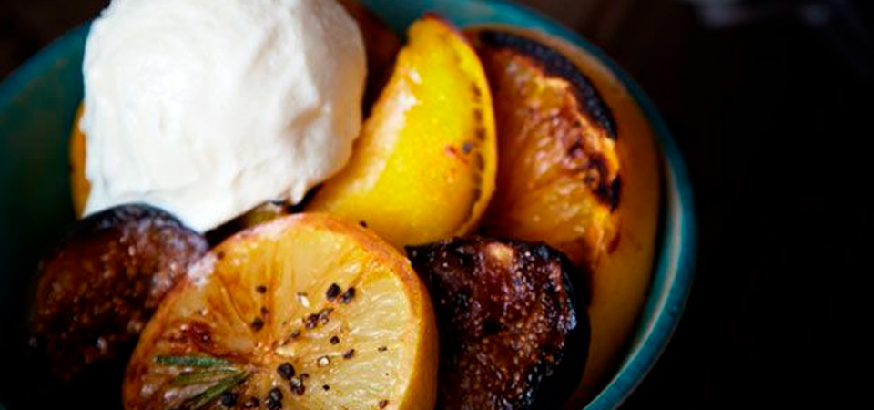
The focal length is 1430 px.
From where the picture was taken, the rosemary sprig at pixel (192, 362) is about 26 cm away.
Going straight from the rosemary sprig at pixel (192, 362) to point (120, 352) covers 2 cm.
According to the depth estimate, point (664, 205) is 29 cm from the camera.
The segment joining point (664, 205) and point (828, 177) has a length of 9 cm.
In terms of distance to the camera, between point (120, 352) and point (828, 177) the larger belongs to point (828, 177).
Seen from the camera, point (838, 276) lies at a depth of 34 cm.
